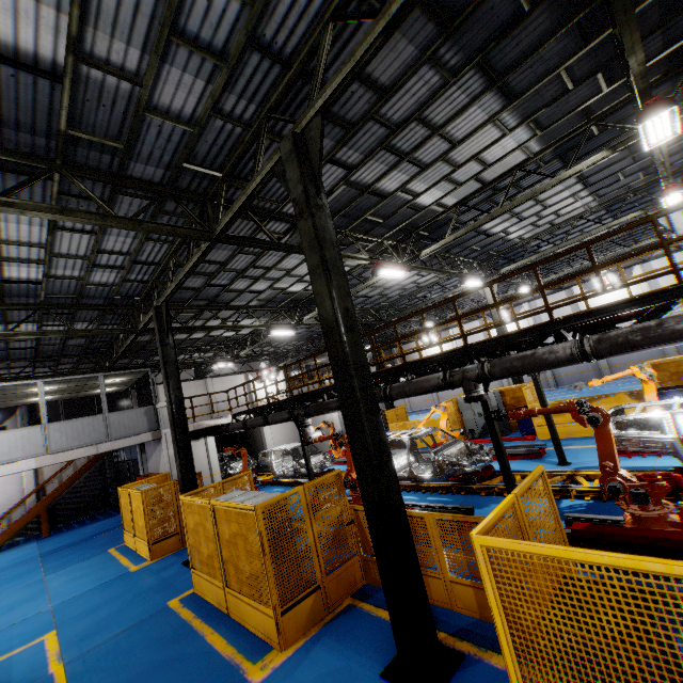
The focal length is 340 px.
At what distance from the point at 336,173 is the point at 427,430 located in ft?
29.4

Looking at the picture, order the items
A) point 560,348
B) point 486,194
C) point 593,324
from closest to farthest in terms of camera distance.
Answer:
1. point 560,348
2. point 593,324
3. point 486,194

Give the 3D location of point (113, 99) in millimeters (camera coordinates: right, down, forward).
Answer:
(-3693, -3918, 5535)

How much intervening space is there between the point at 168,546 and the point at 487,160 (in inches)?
622

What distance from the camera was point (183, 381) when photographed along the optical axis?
94.1 ft

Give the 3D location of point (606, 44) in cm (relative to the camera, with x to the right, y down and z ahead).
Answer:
(526, -589, 677)

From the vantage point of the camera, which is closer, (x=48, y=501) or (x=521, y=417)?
(x=521, y=417)

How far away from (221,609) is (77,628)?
379cm

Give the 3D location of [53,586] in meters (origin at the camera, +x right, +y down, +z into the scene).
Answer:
(-9.26, 7.89, 11.00)

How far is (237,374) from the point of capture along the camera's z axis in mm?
32062

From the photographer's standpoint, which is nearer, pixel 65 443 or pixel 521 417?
pixel 521 417

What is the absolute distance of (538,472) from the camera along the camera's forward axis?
4.23m

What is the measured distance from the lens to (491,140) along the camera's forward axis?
8.86 metres

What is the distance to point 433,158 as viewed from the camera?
9.03 m

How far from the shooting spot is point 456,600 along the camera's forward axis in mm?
5434

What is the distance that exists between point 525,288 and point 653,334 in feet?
60.0

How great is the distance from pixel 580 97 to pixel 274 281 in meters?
11.3

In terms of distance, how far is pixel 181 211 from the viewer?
8719mm

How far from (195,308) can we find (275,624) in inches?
501

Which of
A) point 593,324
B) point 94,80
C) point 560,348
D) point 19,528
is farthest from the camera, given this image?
point 19,528

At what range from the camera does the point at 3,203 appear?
5.68 metres

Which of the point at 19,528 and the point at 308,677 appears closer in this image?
the point at 308,677

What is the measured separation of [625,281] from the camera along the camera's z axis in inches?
370
